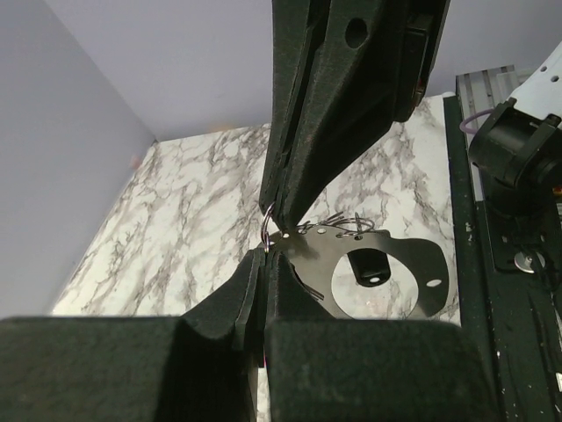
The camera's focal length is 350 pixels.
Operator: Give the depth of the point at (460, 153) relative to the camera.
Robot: It's roughly 53.8cm from the lens.
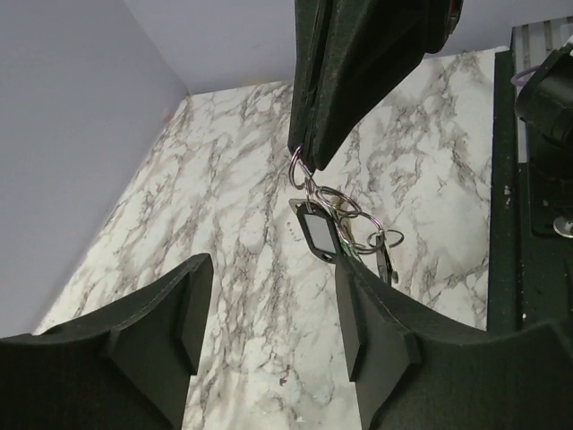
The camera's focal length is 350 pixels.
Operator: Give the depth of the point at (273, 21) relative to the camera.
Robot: It's roughly 70.6cm from the lens.
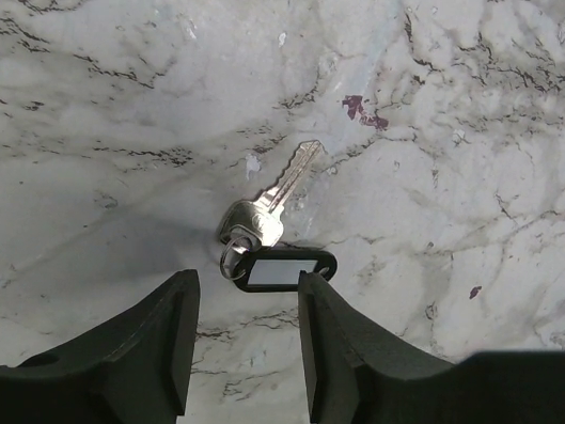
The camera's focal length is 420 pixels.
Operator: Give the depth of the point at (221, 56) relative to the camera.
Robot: It's roughly 13.5cm from the lens.
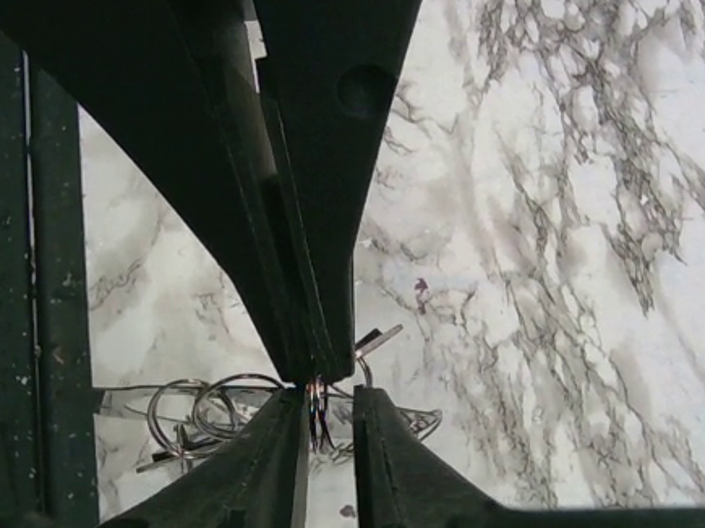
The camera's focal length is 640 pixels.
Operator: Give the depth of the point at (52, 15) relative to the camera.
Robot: It's roughly 6.8cm from the lens.
